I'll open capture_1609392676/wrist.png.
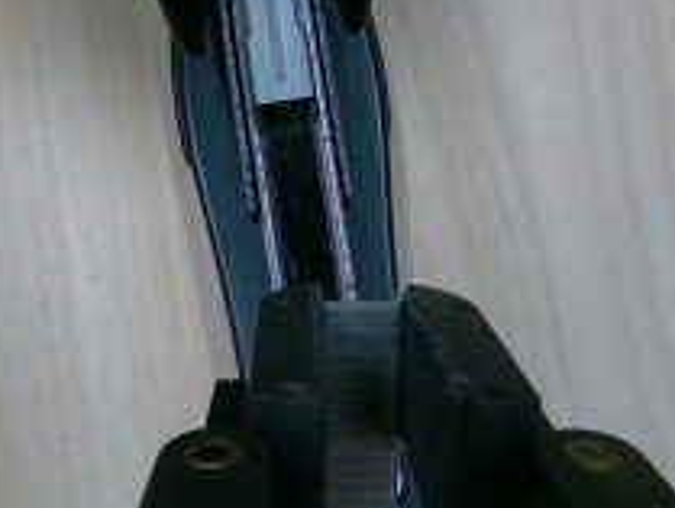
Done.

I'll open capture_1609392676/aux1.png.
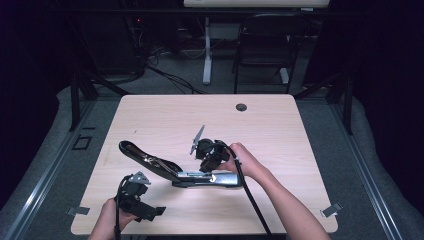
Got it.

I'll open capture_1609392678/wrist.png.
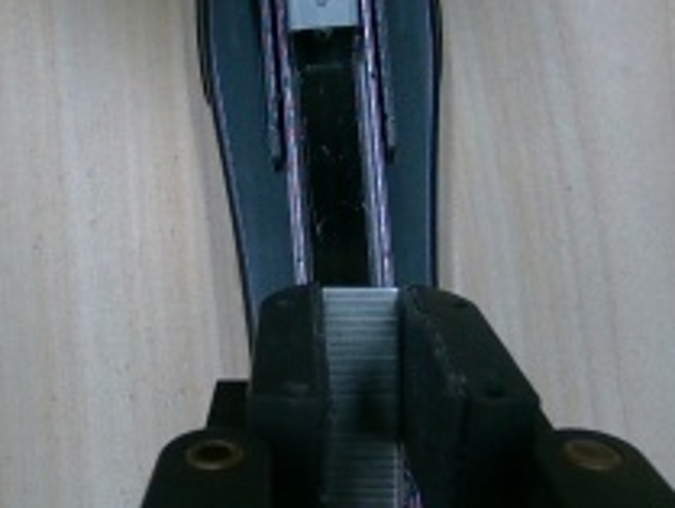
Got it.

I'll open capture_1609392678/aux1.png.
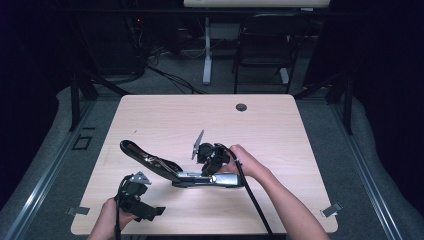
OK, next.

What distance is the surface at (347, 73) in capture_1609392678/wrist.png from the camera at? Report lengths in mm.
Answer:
roughly 130 millimeters
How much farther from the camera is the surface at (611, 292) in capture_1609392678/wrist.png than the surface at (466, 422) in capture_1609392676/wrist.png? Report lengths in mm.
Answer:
90 millimeters
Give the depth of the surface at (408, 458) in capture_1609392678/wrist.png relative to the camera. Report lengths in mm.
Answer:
roughly 94 millimeters
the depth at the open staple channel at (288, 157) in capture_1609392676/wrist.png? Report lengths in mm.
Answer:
roughly 153 millimeters
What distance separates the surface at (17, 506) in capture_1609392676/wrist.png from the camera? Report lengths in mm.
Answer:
roughly 173 millimeters
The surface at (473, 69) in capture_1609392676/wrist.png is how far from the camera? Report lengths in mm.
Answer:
roughly 194 millimeters
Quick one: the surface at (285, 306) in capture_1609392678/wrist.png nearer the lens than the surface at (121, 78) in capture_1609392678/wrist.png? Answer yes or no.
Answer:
yes
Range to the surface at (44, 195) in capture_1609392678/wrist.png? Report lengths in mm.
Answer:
roughly 163 millimeters
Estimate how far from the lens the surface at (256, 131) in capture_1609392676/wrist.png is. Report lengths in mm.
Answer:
roughly 151 millimeters
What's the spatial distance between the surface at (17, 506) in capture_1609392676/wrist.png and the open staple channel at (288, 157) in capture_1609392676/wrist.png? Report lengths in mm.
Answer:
roughly 114 millimeters
